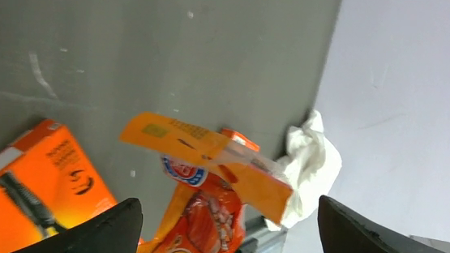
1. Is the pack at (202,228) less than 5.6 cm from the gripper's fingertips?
yes
